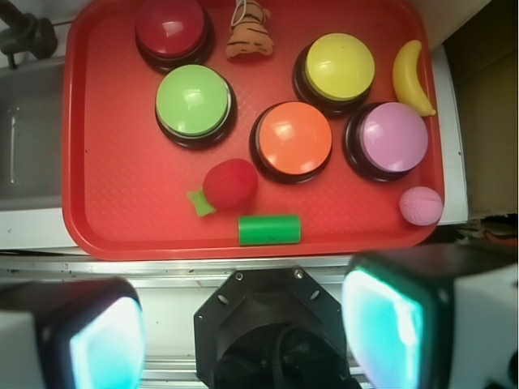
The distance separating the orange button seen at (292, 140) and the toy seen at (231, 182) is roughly 0.071 meters.
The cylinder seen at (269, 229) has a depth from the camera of 0.265 meters.
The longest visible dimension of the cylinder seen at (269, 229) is 0.062 meters.
